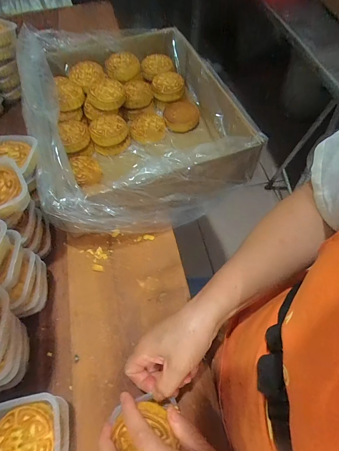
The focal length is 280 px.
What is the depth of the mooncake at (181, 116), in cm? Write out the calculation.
Edges: (163, 116), (200, 116)
Actual span ~ 7.5 cm
Span in the image = 200 - 163 = 37 px
Distance = focal length * actual span / span in the image = 280 * 7.5 / 37 = 56.8 cm
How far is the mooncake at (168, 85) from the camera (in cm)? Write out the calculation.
Edges: (151, 86), (185, 86)
Actual span ~ 7.0 cm
Span in the image = 185 - 151 = 34 px
Distance = focal length * actual span / span in the image = 280 * 7.0 / 34 = 57.6 cm
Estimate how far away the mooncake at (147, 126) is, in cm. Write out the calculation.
Edges: (129, 127), (166, 127)
Actual span ~ 7.3 cm
Span in the image = 166 - 129 = 37 px
Distance = focal length * actual span / span in the image = 280 * 7.3 / 37 = 55.2 cm
